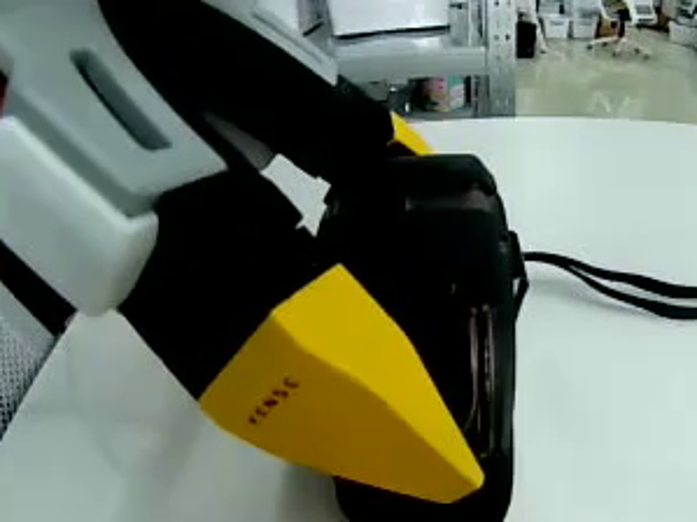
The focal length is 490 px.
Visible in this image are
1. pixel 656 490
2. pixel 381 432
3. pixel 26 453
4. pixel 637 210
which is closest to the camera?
pixel 381 432

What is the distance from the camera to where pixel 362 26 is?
0.958 m

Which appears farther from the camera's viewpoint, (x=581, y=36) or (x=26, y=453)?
(x=581, y=36)

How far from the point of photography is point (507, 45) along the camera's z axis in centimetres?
75.0

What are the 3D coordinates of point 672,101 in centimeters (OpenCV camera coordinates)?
(203.6, -111.6, 259.4)

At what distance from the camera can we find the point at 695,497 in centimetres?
10.5

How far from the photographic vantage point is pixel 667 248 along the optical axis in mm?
202

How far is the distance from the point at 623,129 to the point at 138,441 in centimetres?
37.2

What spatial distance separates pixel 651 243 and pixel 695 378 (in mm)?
88

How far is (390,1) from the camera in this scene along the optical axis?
911mm

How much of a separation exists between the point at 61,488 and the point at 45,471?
0.049ft

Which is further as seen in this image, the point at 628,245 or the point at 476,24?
the point at 476,24

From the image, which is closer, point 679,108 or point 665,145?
point 665,145

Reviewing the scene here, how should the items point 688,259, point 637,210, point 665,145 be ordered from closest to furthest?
1. point 688,259
2. point 637,210
3. point 665,145

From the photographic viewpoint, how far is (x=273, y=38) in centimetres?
13.4

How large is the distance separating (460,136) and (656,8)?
4.927 meters

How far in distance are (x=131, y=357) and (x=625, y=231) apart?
24.3cm

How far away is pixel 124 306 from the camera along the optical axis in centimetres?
6.5

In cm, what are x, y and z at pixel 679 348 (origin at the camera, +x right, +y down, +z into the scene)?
(12.2, 3.1, 15.2)

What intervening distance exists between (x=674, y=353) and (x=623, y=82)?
353.6cm

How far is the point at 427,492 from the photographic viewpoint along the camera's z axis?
0.072 m

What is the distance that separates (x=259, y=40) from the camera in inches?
5.09

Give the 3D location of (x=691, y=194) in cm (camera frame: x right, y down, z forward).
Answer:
(19.9, -4.5, 23.9)
